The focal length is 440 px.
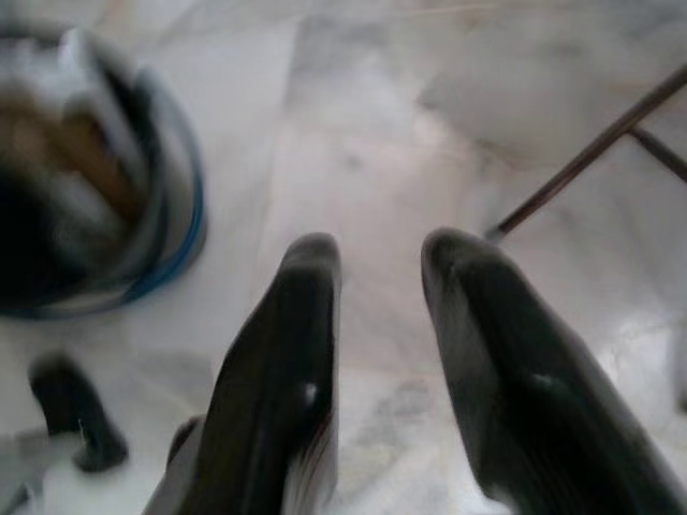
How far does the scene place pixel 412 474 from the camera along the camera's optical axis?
634mm

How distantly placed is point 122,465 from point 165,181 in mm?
457

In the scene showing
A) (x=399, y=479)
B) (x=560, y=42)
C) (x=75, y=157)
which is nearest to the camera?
(x=75, y=157)

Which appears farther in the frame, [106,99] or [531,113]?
[531,113]

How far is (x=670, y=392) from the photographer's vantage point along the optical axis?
667mm

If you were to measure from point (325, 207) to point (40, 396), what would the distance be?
0.494 meters

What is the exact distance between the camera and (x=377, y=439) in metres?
0.638

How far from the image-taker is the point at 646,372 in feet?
2.197

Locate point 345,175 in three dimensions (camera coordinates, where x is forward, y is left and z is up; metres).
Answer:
(0.690, -0.006, 0.128)

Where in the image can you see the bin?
[173,230]

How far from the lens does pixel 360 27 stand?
72.8 centimetres

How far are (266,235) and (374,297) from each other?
7.56 inches

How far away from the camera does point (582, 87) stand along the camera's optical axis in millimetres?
831

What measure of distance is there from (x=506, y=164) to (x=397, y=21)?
309 millimetres

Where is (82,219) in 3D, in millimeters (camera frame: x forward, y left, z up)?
(540, 323, 46)

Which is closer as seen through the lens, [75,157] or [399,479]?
[75,157]

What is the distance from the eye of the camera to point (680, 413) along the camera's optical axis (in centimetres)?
66.2

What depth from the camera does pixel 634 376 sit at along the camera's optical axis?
0.668 m
